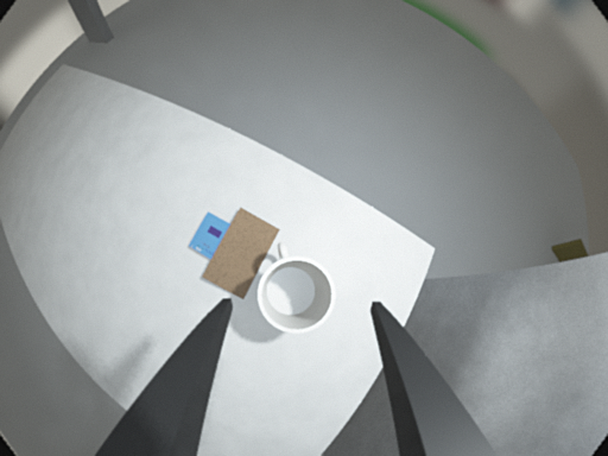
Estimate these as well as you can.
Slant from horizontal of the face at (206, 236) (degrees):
0
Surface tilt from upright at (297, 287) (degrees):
90
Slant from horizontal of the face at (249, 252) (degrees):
9
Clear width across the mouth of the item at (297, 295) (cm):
8.6
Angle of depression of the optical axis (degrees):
75
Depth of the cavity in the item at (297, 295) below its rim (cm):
11.0
